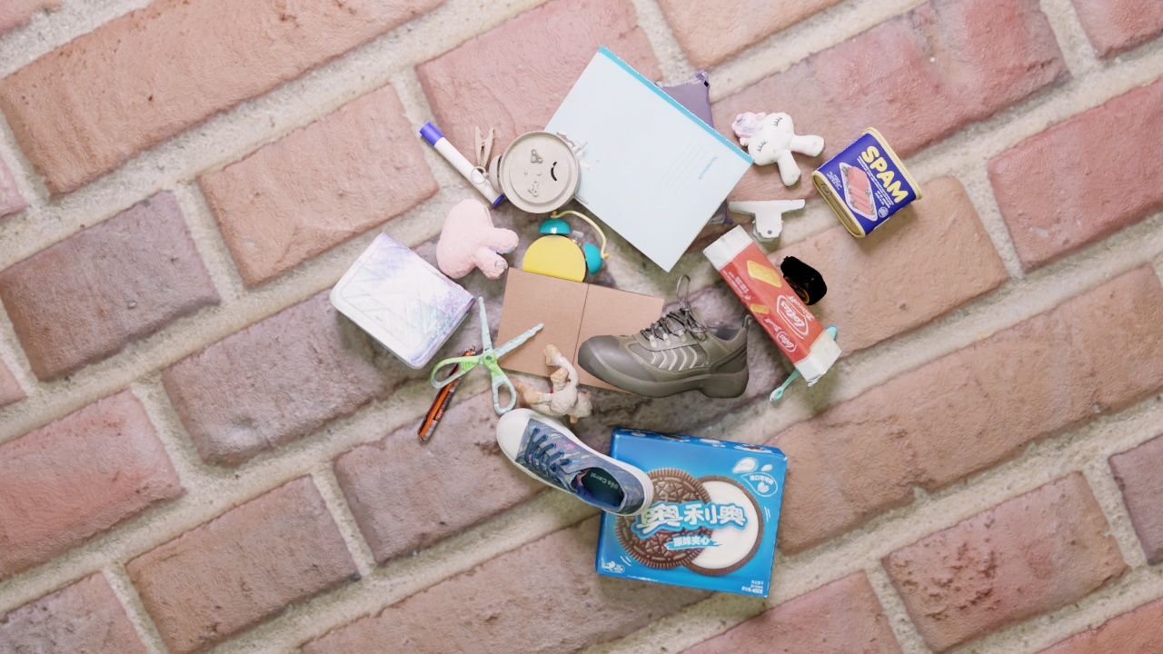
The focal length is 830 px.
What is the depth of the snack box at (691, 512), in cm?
113.5
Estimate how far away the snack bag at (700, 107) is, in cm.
110.3
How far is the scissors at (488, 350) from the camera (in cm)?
112.7
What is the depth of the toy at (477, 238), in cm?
111.2
